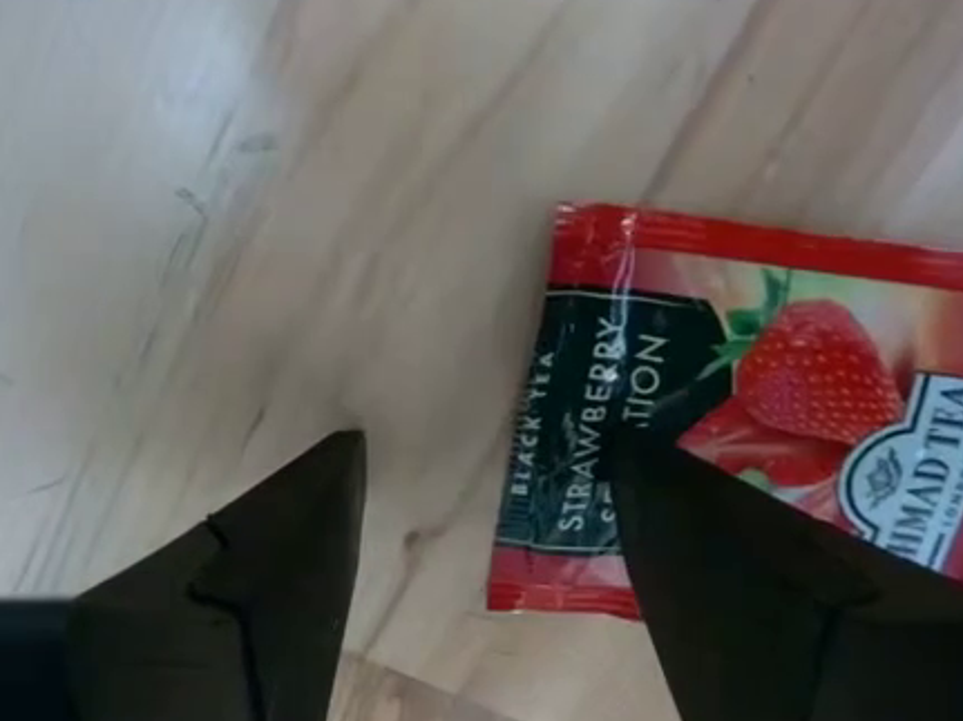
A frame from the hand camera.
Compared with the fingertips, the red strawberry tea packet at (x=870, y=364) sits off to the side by 4.9 centimeters to the right.
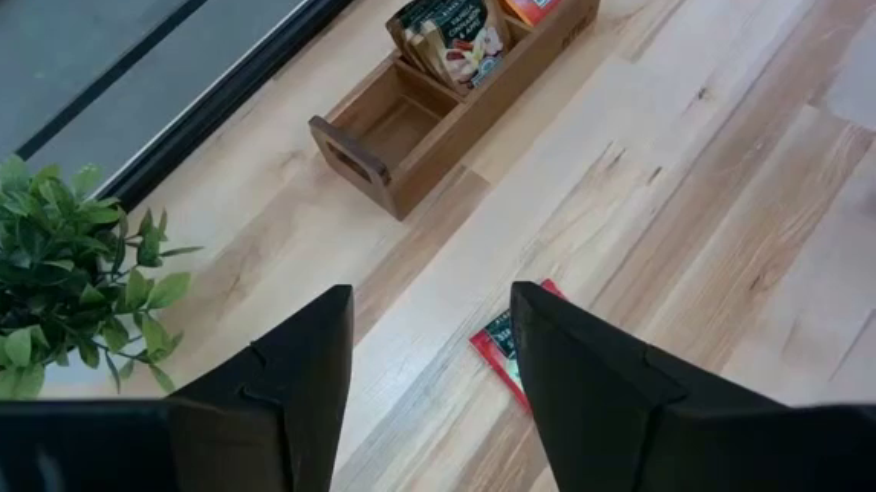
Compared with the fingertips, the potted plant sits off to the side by 20.2 centimeters to the left.
